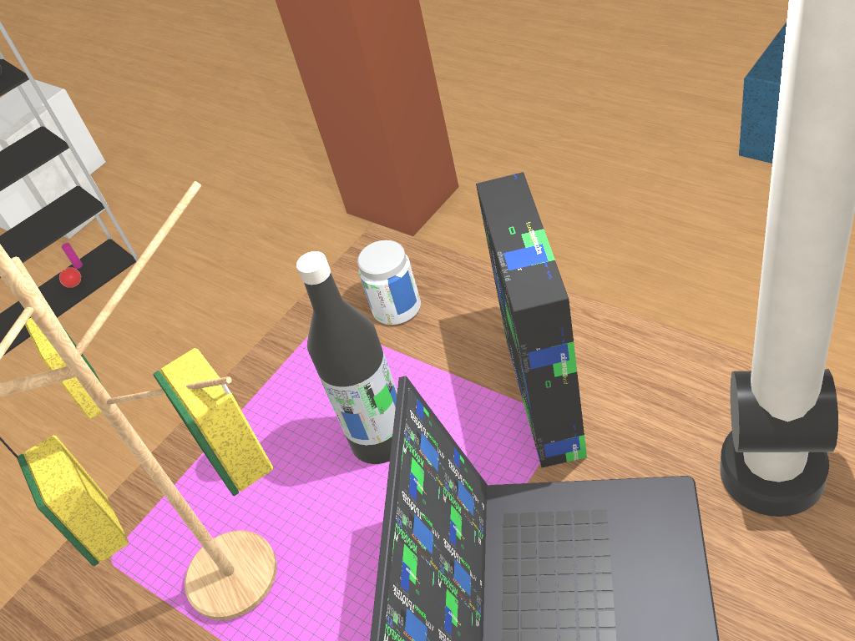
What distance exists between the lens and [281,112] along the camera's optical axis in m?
3.22

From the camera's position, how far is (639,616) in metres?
0.90

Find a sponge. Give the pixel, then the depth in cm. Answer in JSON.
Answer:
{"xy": [72, 500], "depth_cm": 78.1}

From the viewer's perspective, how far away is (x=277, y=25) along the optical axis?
12.006 feet

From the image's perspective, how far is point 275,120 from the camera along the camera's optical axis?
319.4 cm

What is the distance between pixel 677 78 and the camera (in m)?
2.91

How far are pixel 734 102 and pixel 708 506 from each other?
2.10 meters

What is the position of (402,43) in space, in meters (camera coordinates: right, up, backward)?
(-0.064, 0.699, -2.312)

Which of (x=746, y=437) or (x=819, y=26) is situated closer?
(x=819, y=26)

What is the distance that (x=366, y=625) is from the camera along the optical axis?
956 mm

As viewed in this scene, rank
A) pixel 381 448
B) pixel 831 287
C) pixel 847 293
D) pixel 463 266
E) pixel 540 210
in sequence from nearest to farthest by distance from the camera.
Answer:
pixel 831 287, pixel 381 448, pixel 463 266, pixel 847 293, pixel 540 210

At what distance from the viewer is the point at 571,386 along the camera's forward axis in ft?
3.10

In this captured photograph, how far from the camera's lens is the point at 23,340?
2659mm

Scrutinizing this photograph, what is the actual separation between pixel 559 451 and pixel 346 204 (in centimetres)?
182.0

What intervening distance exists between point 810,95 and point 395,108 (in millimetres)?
1839

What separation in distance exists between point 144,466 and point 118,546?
0.249ft

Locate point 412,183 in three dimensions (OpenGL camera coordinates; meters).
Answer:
(-0.043, 0.382, -2.546)

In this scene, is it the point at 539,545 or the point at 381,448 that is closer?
the point at 539,545
